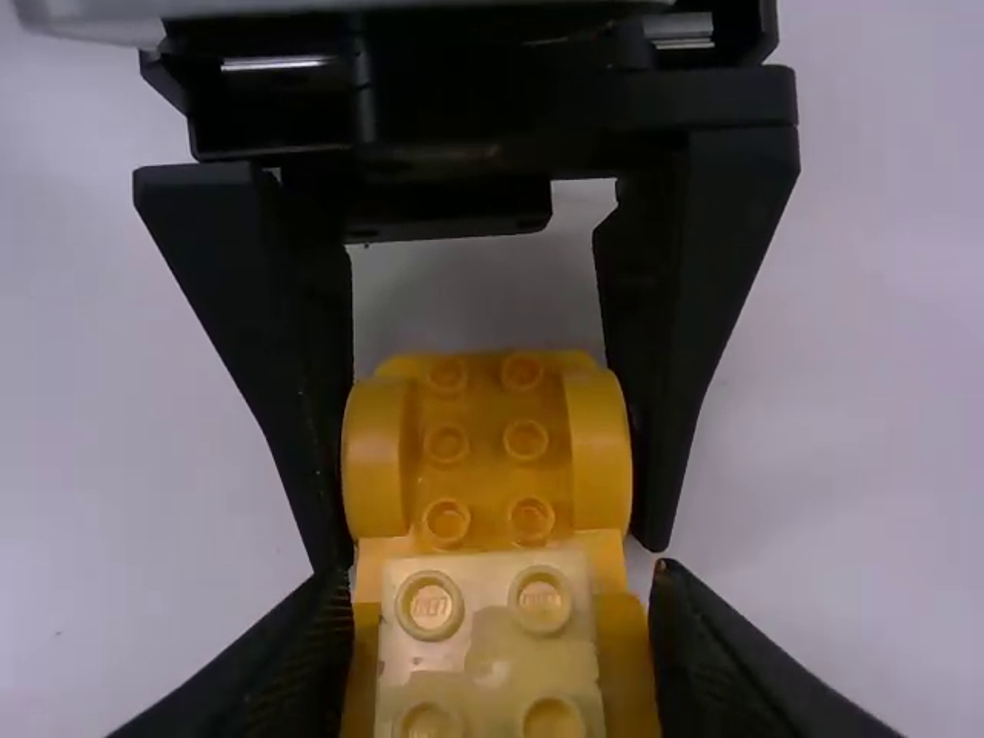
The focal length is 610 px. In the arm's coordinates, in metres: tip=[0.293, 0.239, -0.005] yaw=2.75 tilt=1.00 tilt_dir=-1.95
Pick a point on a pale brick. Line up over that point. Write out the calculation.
Pale brick: at (488, 646)
Where the gripper would land: (498, 597)
Error right in the picture ~ -0.001 m
Error up in the picture ~ -0.007 m
Picture right, in the arm's axes = (cos(yaw), sin(yaw)) = (cos(2.75), sin(2.75)) = (-0.924, 0.382)
Picture up, in the arm's axes = (-sin(yaw), cos(yaw)) = (-0.382, -0.924)
Move = error right * picture right + error up * picture up = -0.001 * (-0.924, 0.382) + (-0.007) * (-0.382, -0.924) = (0.004, 0.006) m
New position = tip + move = (0.293, 0.239) + (0.004, 0.006) = (0.297, 0.245) m
Distance to move = sqrt(0.004**2 + 0.006**2) = 0.007 m
Lined up to begin with (within 0.02 m)? 0.007 < 0.02, so yes
